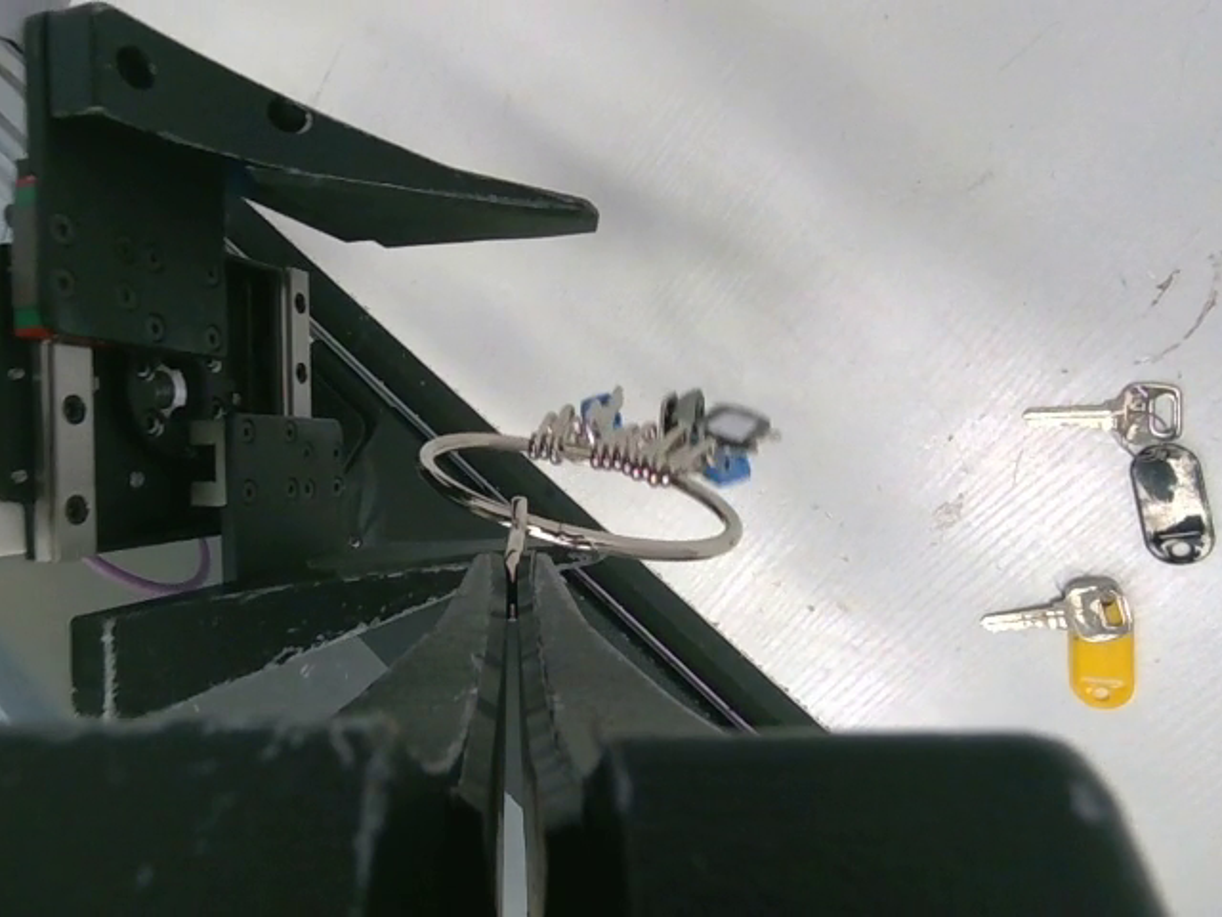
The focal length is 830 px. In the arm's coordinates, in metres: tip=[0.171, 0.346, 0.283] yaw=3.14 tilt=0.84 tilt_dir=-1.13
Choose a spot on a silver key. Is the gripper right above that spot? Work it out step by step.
Silver key: pixel (1129, 415)
Where the gripper would land: (767, 431)
Error right in the image ≈ 0.140 m
Error up in the image ≈ 0.011 m
Image right, in the arm's axes = (cos(yaw), sin(yaw)) = (cos(3.14), sin(3.14)) = (-1.000, 0.002)
Image up, in the arm's axes = (-sin(yaw), cos(yaw)) = (-0.002, -1.000)
Move = error right × image right + error up × image up = 0.140 × (-1.000, 0.002) + 0.011 × (-0.002, -1.000) = (-0.140, -0.011) m
Target = tip + move = (0.171, 0.346) + (-0.140, -0.011) = (0.031, 0.335) m
Distance to move = √((-0.140)² + (-0.011)²) = 0.140 m
Lined up (within 0.02 m)? 0.140 ≥ 0.02, so no
